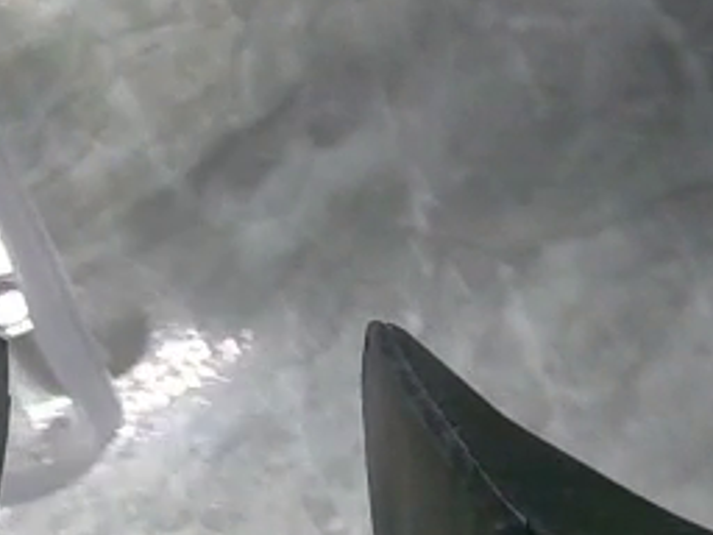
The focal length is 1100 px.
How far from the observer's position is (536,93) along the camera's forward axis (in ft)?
0.563

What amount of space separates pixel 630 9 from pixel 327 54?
0.150 ft

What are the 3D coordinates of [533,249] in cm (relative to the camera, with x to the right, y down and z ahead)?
(2.8, -0.3, 18.0)

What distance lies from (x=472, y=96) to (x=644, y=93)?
0.026 metres

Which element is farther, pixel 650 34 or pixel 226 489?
pixel 226 489

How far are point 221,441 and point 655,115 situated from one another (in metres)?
0.088

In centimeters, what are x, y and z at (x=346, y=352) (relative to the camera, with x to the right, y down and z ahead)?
(-0.2, 1.4, 18.4)

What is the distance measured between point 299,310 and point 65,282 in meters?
0.039

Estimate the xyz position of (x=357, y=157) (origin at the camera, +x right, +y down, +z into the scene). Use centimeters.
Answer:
(0.0, -1.7, 17.4)

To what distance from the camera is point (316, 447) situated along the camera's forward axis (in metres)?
0.190

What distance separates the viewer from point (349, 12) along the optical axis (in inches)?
6.54

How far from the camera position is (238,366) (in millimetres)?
184

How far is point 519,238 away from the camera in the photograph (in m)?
0.179

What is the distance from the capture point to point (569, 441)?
0.626 ft

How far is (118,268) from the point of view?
0.178 metres

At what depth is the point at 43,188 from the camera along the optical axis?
17.3 centimetres

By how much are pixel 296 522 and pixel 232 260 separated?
4.9 cm

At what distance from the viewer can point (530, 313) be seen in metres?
0.183
